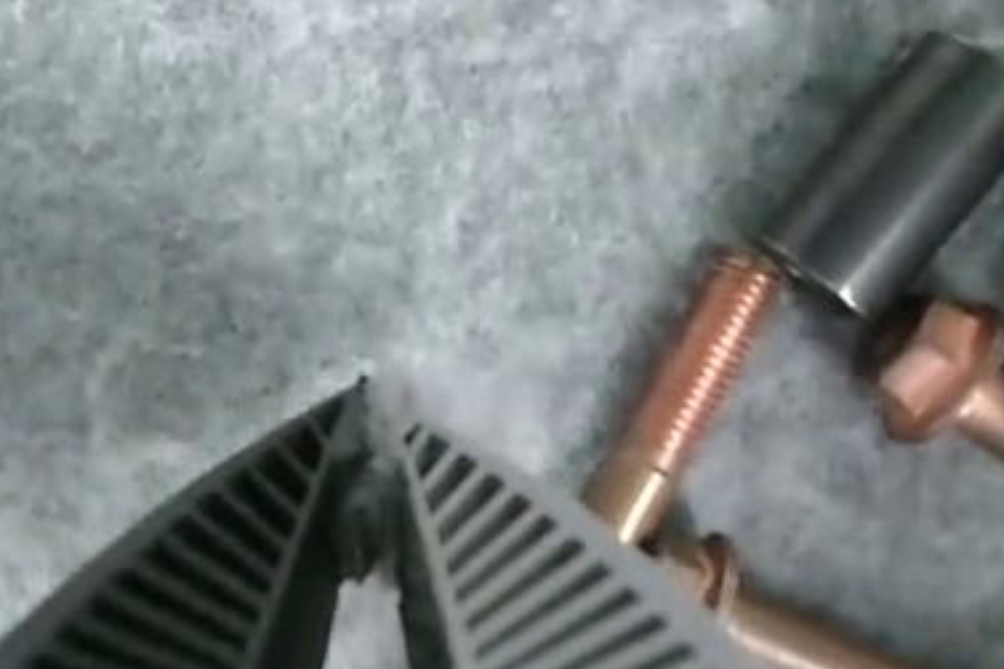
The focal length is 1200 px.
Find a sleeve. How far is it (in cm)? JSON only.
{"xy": [906, 169], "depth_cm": 14.1}
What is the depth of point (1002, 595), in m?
0.152
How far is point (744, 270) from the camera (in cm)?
15.1
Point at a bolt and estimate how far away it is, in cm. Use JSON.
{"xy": [683, 393], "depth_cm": 14.9}
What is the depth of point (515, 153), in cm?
15.9
